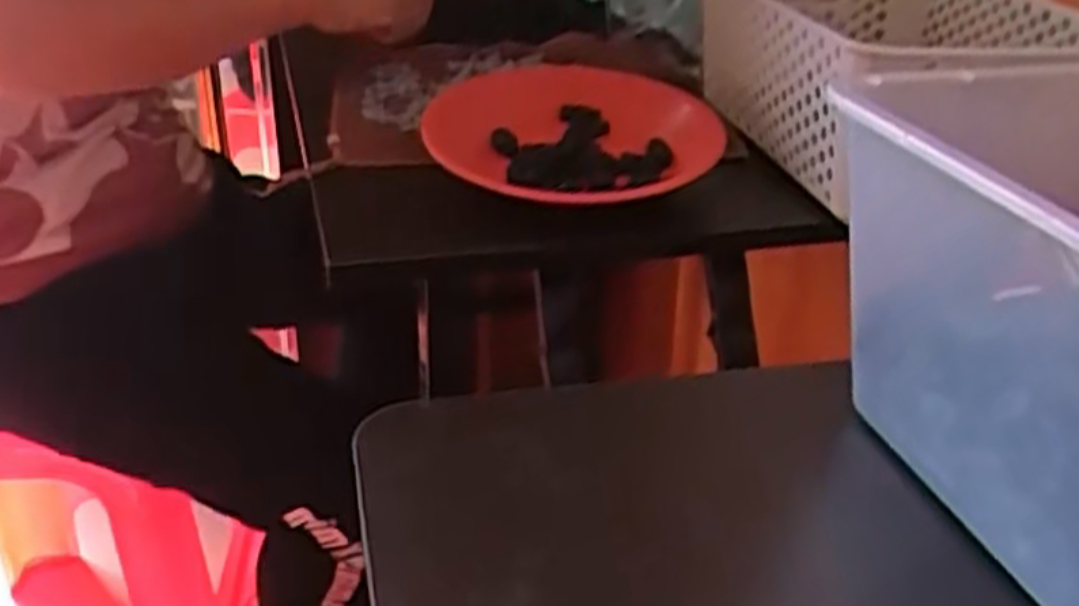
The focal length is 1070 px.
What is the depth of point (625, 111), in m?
0.71
